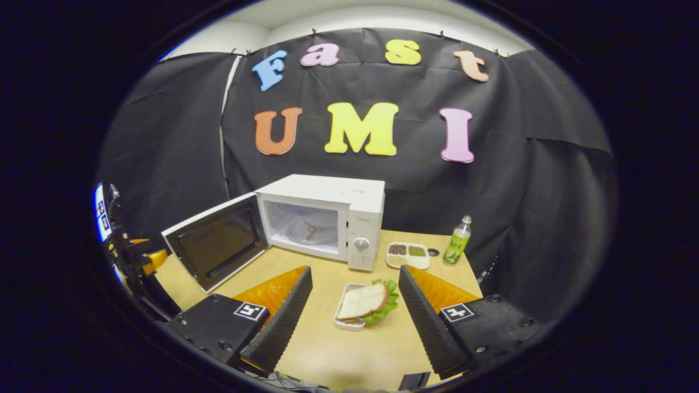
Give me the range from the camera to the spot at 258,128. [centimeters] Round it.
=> In camera coordinates, the spot at 258,128 has a depth of 87 cm.
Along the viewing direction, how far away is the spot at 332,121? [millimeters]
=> The spot at 332,121 appears at a camera distance of 802 mm.
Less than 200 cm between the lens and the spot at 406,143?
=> yes
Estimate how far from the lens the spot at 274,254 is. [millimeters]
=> The spot at 274,254 has a depth from the camera of 588 mm.
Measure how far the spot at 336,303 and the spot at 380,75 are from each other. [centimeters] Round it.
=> The segment joining the spot at 336,303 and the spot at 380,75 has a length of 108 cm.
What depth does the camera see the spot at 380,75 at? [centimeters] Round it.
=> Along the camera's viewing axis, the spot at 380,75 is 66 cm out.
